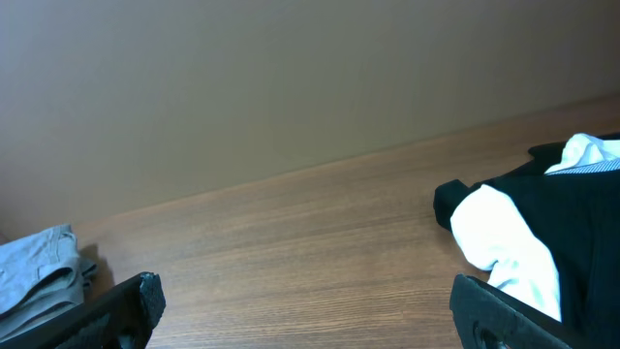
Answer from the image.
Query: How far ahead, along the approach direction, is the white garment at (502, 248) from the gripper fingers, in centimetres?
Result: approximately 15.9 centimetres
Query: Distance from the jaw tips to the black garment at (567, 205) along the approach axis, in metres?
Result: approximately 0.207 metres
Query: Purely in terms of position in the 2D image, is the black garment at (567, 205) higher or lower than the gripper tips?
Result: higher
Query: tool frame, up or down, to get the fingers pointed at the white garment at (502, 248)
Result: down
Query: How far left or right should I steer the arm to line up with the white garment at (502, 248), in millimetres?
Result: 176 millimetres to the right
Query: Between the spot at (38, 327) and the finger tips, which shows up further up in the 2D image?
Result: the finger tips
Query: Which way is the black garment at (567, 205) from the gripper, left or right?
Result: right
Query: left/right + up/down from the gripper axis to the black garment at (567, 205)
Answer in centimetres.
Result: 26.5 centimetres to the right / 9.1 centimetres down
